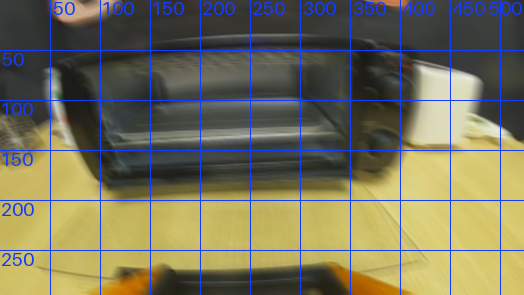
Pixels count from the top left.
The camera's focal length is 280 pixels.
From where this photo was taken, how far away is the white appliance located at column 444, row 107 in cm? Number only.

36.6

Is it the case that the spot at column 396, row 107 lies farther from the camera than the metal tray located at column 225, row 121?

no

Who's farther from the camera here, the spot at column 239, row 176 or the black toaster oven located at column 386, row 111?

spot at column 239, row 176

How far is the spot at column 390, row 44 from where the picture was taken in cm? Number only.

23.3

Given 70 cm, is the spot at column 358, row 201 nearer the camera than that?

yes

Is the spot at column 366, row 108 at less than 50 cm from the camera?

yes

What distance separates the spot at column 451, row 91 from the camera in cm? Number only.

35.0

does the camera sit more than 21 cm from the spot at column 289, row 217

yes

